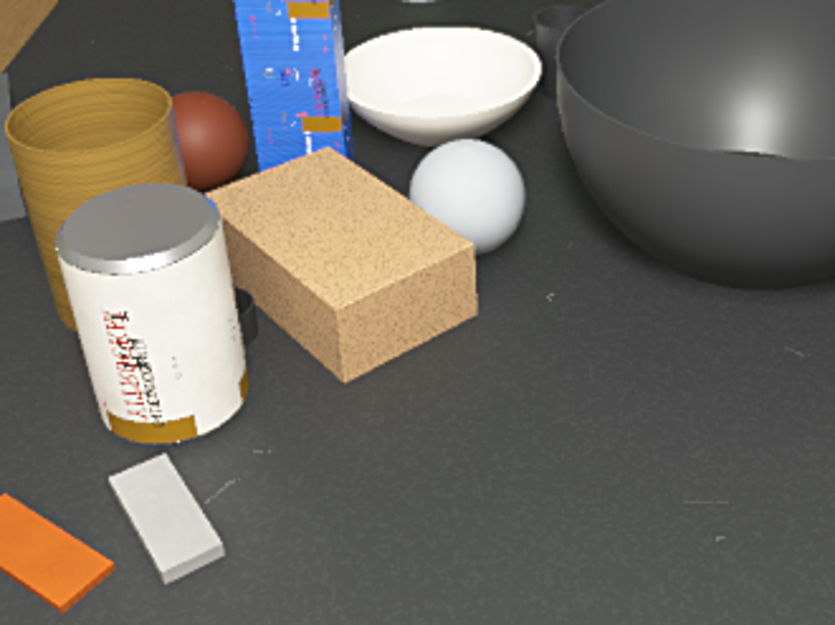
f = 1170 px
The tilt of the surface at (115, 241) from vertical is 90°.
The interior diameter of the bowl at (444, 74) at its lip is 13.5 centimetres.
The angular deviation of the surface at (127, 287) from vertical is 0°.
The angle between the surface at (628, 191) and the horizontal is 77°.
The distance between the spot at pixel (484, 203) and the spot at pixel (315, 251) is 10.1 centimetres.
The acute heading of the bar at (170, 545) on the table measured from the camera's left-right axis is 59°.
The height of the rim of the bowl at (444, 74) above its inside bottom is 3.8 centimetres.
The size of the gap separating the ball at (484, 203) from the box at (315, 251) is 0.5 centimetres.
